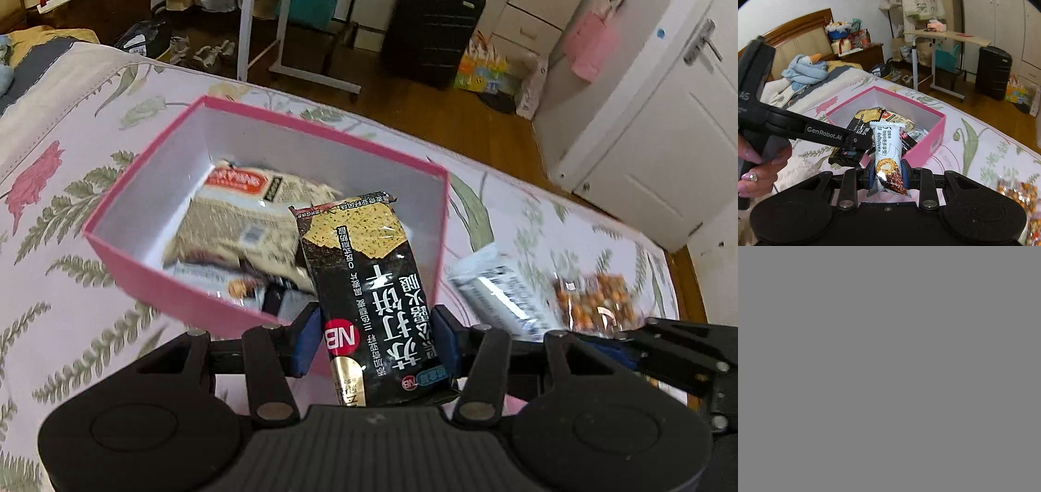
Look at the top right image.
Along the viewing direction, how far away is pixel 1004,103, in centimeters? Maybe 112.2cm.
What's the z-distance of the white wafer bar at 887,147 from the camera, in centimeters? I'd say 14.5cm.
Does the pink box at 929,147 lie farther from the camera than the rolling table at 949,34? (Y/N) N
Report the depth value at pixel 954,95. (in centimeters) The depth is 123.7cm.
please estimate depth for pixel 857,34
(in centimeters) I'd estimate 121.1cm.
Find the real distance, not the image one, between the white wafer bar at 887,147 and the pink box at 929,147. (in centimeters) About 21.6cm apart.
